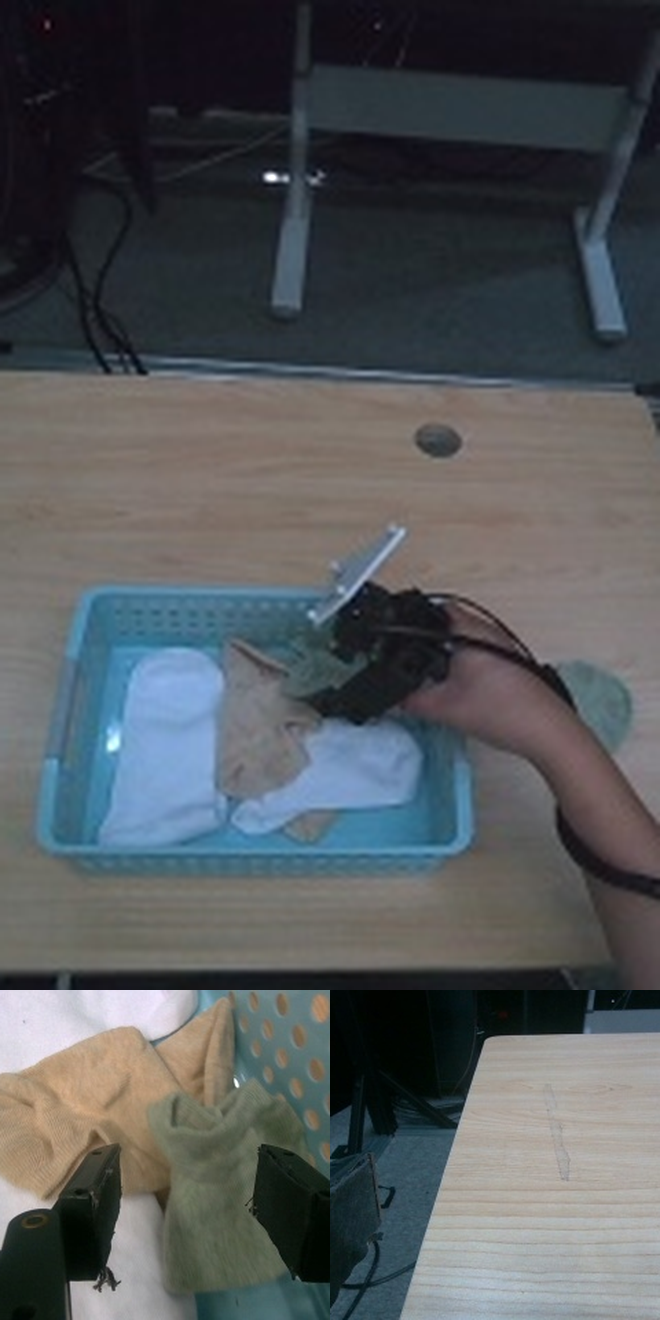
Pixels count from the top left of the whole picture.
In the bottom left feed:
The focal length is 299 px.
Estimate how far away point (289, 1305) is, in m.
0.142
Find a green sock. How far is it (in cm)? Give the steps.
Pixel: (219, 1196)
Edges: (225, 1099), (242, 1286)
Size in pixels = √((242 − 225)² + (1286 − 1099)²) = 188 px
Real size ≈ 7.6 cm
Depth = focal length × real size ÷ size in pixels = 299 × 7.6 ÷ 188 = 12.1 cm
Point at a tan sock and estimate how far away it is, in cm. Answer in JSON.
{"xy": [75, 1107], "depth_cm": 14.8}
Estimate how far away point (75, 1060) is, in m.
0.147
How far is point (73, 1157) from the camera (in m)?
0.129
